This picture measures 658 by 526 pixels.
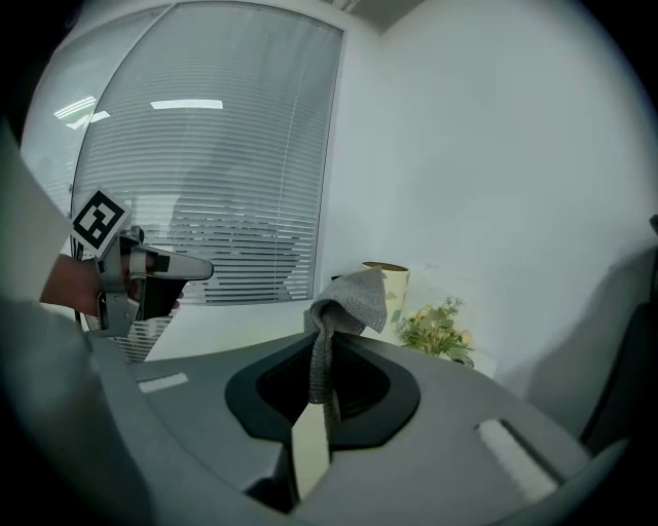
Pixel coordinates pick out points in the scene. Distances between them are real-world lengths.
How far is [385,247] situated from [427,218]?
22.7 centimetres

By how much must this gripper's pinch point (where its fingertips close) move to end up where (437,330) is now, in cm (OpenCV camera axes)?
(28.3, 12.9, 21.6)

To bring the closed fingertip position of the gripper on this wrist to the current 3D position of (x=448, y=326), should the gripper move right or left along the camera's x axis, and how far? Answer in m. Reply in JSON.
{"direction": "right", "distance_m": 0.312}

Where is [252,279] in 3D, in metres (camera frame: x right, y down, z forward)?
(-0.289, 0.084, 0.555)

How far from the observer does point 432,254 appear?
47.5 centimetres

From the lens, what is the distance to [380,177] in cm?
65.2

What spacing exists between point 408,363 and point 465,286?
484 millimetres

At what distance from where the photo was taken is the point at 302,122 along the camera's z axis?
0.510m

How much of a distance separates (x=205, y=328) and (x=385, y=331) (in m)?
0.530

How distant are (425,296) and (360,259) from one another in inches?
12.37

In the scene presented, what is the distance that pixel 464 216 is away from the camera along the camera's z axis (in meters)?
0.366

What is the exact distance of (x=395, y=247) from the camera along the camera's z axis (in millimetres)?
612

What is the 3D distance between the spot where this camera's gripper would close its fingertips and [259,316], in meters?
0.440

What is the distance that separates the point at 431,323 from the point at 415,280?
22.8 cm

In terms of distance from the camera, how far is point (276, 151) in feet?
1.638

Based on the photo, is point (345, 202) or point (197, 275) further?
point (345, 202)

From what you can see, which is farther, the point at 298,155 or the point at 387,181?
the point at 387,181

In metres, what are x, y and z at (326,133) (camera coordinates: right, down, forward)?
(-0.006, -0.535, 0.558)

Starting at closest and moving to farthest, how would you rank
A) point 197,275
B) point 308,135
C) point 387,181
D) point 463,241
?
point 197,275, point 463,241, point 308,135, point 387,181

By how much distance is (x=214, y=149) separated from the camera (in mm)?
402

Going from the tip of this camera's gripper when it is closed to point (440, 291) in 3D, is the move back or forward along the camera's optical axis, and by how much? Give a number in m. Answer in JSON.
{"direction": "forward", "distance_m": 0.339}

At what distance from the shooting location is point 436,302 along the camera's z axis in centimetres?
45.3

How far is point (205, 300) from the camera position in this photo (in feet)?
1.581

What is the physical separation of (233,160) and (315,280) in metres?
0.550

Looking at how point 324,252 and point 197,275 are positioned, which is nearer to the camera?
point 197,275

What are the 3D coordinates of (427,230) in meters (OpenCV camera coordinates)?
(0.349, -0.097, 0.488)

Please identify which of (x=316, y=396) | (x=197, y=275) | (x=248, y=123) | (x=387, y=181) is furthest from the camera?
(x=387, y=181)
